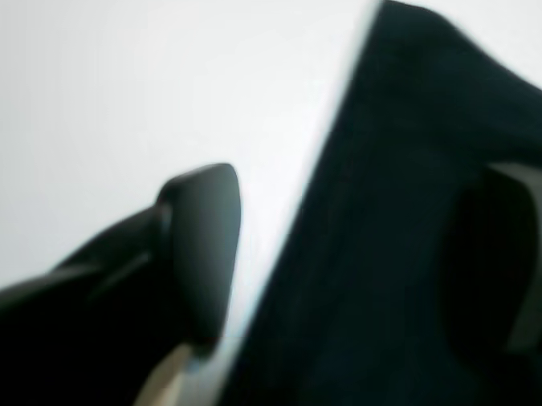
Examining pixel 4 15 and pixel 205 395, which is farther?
pixel 4 15

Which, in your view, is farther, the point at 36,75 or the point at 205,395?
the point at 36,75

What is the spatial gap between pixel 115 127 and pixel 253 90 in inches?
1.62

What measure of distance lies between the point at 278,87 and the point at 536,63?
83mm

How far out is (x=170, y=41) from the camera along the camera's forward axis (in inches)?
5.68

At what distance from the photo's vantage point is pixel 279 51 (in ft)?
0.458

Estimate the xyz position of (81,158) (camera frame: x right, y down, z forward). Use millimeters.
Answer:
(-52, -12, 138)

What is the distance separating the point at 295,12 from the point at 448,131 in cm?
6.4

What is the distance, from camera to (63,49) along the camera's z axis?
0.481ft

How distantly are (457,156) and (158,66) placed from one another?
0.305 ft

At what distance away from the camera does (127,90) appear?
0.142 m

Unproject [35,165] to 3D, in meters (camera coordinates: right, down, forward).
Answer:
(-0.064, -0.010, 0.139)

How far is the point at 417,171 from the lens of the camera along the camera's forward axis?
113 millimetres

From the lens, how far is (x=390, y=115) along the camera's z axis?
0.119 metres

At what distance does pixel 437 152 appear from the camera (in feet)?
0.374

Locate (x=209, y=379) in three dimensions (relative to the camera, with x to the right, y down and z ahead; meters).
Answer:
(-0.014, 0.042, 0.107)

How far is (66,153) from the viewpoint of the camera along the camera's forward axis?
139 mm

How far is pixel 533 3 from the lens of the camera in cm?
13.4

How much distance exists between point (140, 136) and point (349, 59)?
65 mm

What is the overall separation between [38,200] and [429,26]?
125 millimetres
